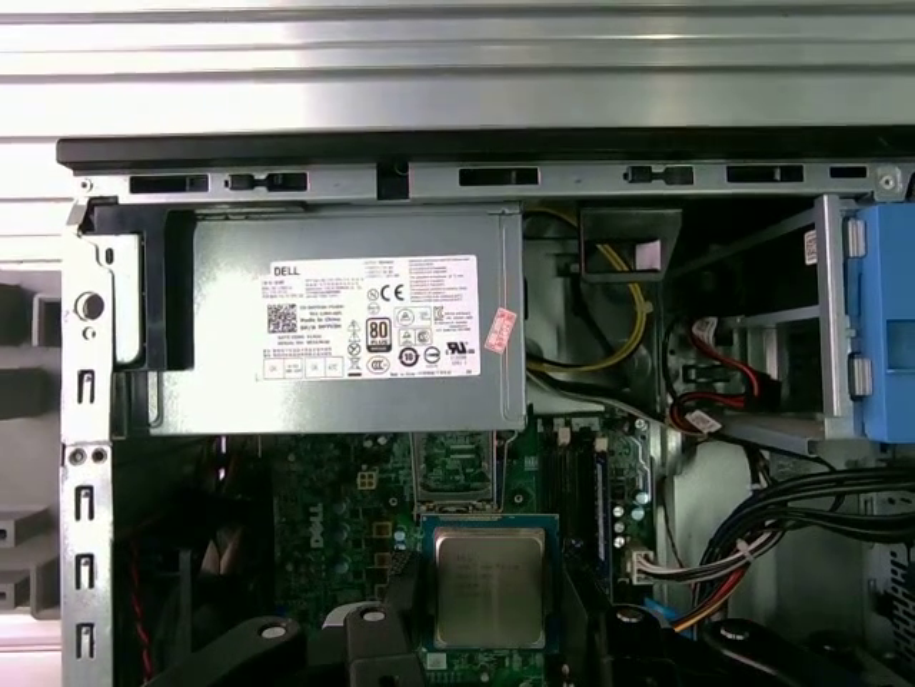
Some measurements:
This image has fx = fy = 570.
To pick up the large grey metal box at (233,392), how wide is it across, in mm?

Approximately 78 millimeters.

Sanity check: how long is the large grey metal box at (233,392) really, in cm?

Approximately 11.6 centimeters.

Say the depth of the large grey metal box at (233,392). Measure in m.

Approximately 0.199 meters.

